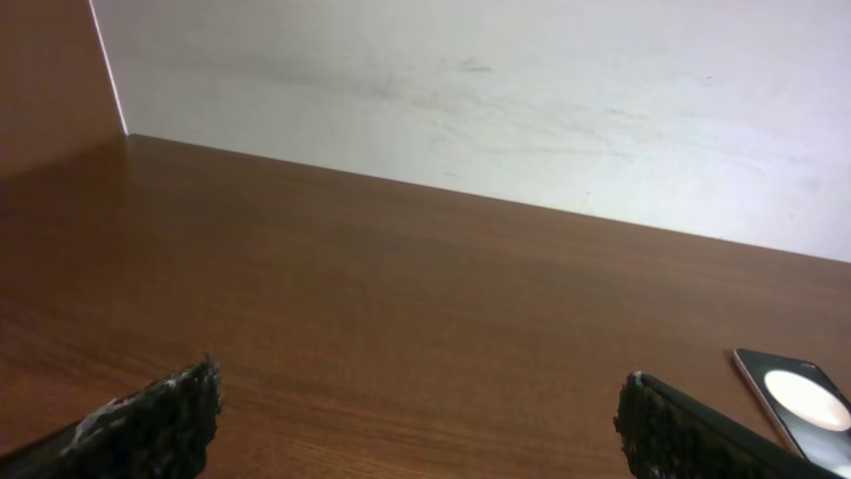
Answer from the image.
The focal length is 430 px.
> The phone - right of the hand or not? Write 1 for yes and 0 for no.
1
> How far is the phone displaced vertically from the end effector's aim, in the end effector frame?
Go 192 mm down.
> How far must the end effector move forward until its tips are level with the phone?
Roughly 177 mm.
